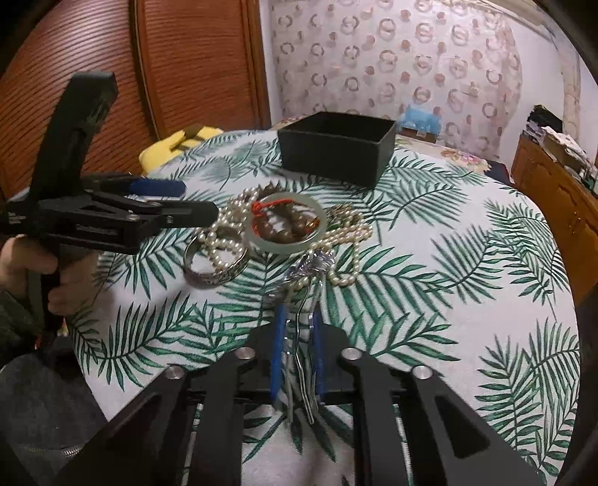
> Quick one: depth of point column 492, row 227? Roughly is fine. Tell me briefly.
Looking through the camera, point column 492, row 227 is about 7 in away.
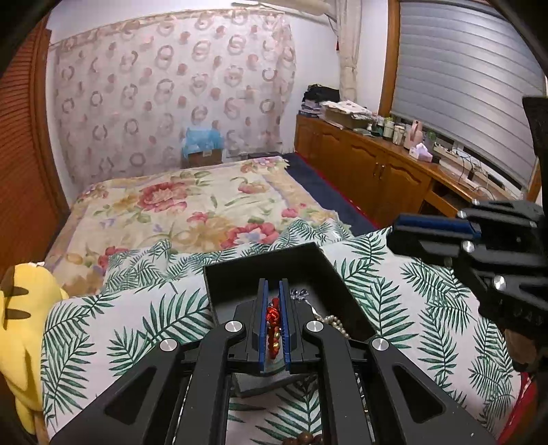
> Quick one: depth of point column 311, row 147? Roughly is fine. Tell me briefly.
Looking through the camera, point column 311, row 147 is about 75 in away.
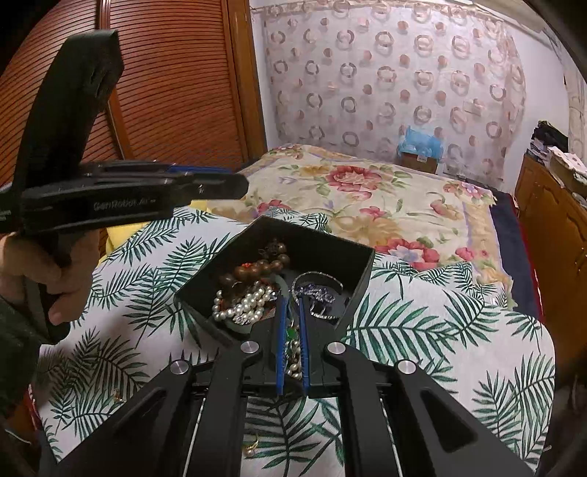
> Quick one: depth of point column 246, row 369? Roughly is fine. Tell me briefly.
Looking through the camera, point column 246, row 369 is about 3 in away.
